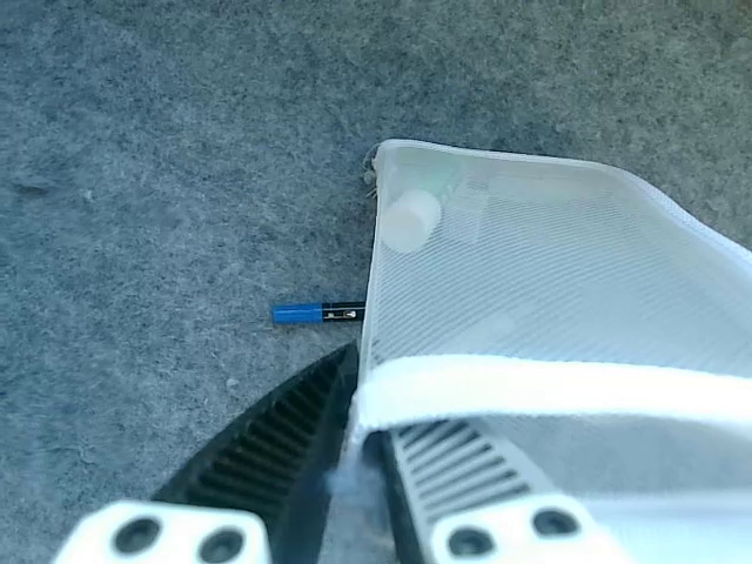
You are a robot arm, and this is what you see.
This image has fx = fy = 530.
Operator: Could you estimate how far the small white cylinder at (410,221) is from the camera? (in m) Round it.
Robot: Estimated at 0.26 meters.
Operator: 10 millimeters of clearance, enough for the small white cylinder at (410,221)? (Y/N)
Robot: N
